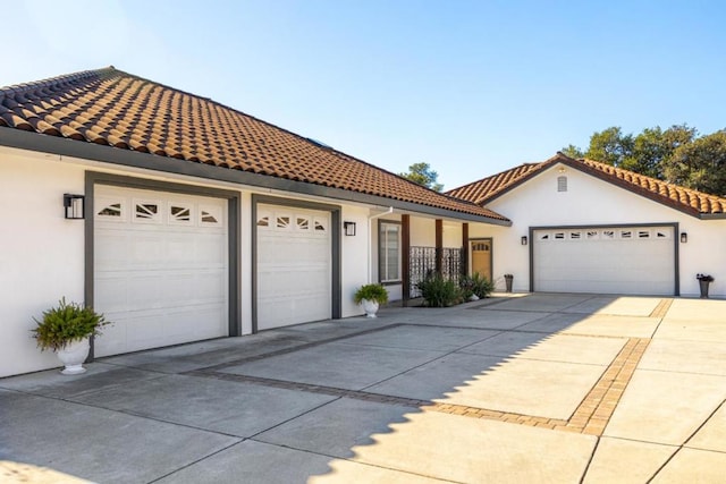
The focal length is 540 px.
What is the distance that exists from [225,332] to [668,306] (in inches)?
455

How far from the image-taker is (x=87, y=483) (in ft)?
11.4

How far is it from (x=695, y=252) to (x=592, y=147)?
2261 centimetres

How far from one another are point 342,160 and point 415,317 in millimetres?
5395

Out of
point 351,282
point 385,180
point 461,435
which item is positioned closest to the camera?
point 461,435

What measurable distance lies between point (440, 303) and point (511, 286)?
20.8ft

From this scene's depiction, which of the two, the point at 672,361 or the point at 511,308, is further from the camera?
the point at 511,308

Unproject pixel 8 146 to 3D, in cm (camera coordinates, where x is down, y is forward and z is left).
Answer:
(-99, 564, 368)

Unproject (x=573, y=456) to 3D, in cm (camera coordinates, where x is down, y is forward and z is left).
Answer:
(153, 387, -150)

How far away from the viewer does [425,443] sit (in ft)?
13.6

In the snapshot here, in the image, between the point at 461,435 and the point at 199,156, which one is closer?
the point at 461,435

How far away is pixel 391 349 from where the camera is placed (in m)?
8.25

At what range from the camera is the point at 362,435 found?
14.2 feet

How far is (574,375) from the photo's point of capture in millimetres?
6414

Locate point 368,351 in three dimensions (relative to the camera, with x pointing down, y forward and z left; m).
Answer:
(1.63, 8.07, -0.08)

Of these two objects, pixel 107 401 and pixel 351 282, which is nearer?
pixel 107 401

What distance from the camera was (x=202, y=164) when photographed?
25.6 ft

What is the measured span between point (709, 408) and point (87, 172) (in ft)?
24.9

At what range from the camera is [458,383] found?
19.7 feet

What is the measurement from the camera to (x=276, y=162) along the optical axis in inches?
402

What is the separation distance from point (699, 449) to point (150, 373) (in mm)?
5706

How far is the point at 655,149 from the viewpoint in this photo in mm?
34750

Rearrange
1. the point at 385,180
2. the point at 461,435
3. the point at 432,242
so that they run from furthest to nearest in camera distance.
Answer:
the point at 432,242 > the point at 385,180 > the point at 461,435
